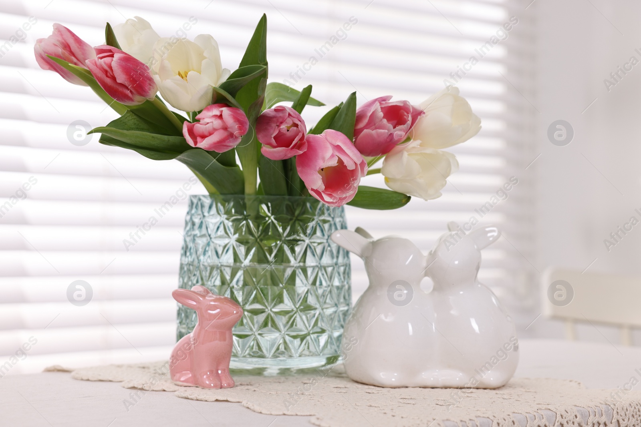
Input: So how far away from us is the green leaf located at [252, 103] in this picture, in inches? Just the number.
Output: 28.1
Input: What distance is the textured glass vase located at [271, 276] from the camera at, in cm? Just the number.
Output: 77.2
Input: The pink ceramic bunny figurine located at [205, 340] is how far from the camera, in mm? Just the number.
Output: 736
